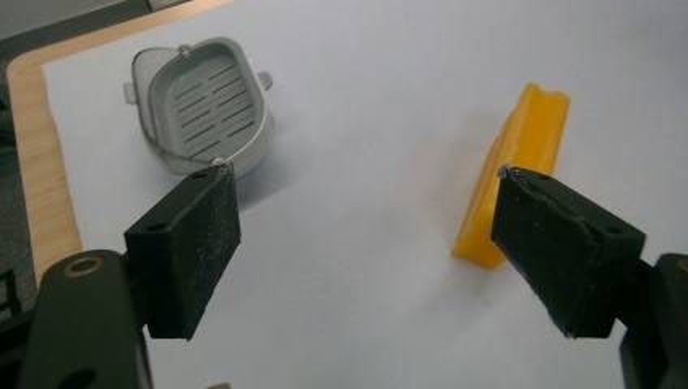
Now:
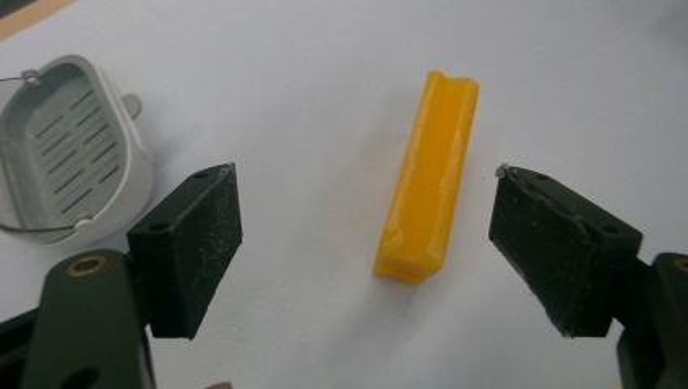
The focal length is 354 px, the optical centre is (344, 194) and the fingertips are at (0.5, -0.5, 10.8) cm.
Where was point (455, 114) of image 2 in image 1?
[550, 118]
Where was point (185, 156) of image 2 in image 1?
[291, 135]
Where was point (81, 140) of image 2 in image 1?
[215, 103]
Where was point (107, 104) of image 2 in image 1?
[250, 74]
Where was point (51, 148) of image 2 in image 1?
[186, 107]
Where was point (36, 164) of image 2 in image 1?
[172, 118]
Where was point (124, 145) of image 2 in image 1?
[261, 106]
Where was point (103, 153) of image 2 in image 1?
[233, 114]
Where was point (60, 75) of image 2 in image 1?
[206, 53]
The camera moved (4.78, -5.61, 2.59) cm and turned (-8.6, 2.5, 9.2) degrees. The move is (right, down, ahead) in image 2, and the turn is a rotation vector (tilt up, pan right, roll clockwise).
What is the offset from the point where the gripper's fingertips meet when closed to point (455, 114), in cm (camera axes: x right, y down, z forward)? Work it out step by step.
Match in image 1: (550, 118)
Lens distortion: small
Without the rotation = (550, 118) rotated by (8.6, -2.5, -9.2) degrees = (520, 31)
Disparity in y = 31 - 114 = -83 px
Pixels from centre = 31 - 194 = -163 px
Depth = (focal length * move down - pixels from centre * move ahead) / disparity = (354 * (-5.61) - (-163) * 2.59) / (-83) = (-1985.94 - (-422.17)) / (-83) = -1563.77 / (-83) = 18.8 cm
Right of the camera = (x - centre x) * depth / focal length = (455 - 344) * 18.8 / 354 = 5.9 cm
Down from the camera = (y - centre y) * depth / focal length = (114 - 194) * 18.8 / 354 = -4.2 cm
From the fingertips = (right, down, depth) - fingertips = (5.9, -4.2, 18.8) - (0.5, -0.5, 10.8) = (5.4, -3.7, 8.0) cm
Between the fingers? no
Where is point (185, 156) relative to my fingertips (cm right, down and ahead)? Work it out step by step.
Match in image 1: (291, 135)
Lens distortion: small
Without the rotation = (291, 135) rotated by (8.6, -2.5, -9.2) degrees = (259, 89)
Disparity in x = 259 - 185 = 74 px
Pixels from centre = 259 - 344 = -85 px
Depth = (focal length * move right - pixels from centre * move ahead) / disparity = (354 * 4.78 - (-85) * 2.59) / 74 = (1692.12 - (-220.15)) / 74 = 1912.27 / 74 = 25.8 cm
Right of the camera = (x - centre x) * depth / focal length = (185 - 344) * 25.8 / 354 = -11.6 cm
Down from the camera = (y - centre y) * depth / focal length = (156 - 194) * 25.8 / 354 = -2.8 cm
From the fingertips = (right, down, depth) - fingertips = (-11.6, -2.8, 25.8) - (0.5, -0.5, 10.8) = (-12.1, -2.3, 15.0) cm
Between the fingers? no
